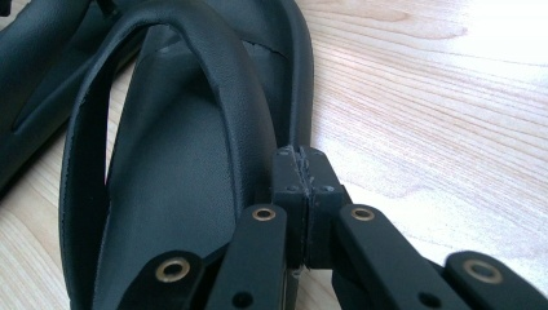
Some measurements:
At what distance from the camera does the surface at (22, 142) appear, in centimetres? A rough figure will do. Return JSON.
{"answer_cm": 18}
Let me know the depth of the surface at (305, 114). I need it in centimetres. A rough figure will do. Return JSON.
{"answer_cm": 15}
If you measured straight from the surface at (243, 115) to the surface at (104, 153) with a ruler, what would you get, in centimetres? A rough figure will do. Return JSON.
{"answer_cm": 12}
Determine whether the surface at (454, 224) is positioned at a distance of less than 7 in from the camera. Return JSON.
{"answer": true}
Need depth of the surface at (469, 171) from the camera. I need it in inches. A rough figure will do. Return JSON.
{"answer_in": 5}
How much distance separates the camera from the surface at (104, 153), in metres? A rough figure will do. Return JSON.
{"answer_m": 0.17}
